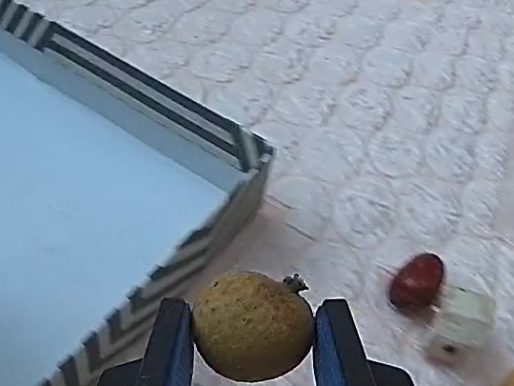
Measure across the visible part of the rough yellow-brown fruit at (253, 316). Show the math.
Real span ≈ 2.3 cm
Endpoints: (253, 272), (253, 383)
Span in the image = 383 - 272 = 111 px
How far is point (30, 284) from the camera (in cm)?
20.5
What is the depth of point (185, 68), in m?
0.314
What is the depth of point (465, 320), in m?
0.200
